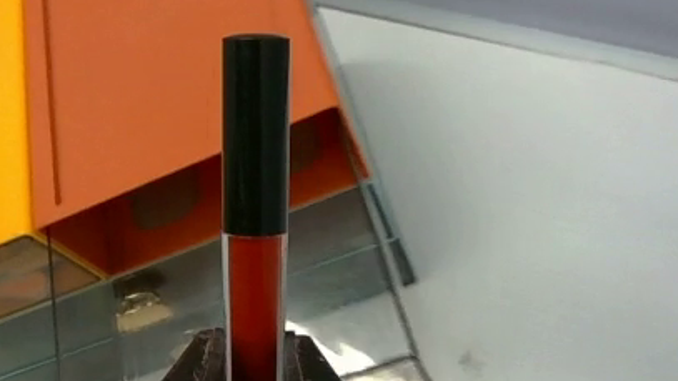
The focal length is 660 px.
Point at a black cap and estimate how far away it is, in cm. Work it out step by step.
Position in the image: (254, 57)
Opposite edges: (256, 34), (256, 235)
Span in the image = 235 - 34 = 201 px
True span ~ 3.5 cm
Distance from the camera = focal length * true span / span in the image = 660 * 3.5 / 201 = 11.5 cm
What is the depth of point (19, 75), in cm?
37.8
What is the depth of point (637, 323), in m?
0.423
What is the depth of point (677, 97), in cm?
47.2
